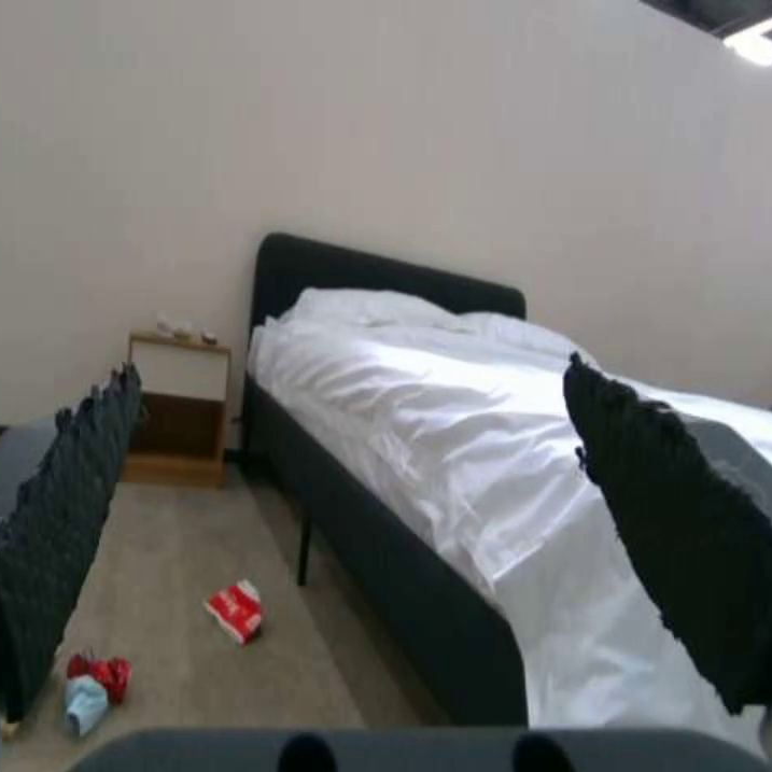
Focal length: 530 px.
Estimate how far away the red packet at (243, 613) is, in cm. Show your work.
Real size ≈ 13.9 cm
Opposite edges: (223, 590), (258, 630)
Apparent size = √((258 − 223)² + (630 − 590)²) = 53 px
Distance from the camera = focal length × real size ÷ apparent size = 530 × 13.9 ÷ 53 = 139.0 cm
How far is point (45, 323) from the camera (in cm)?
218.0
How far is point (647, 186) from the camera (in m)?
3.033
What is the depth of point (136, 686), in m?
1.045
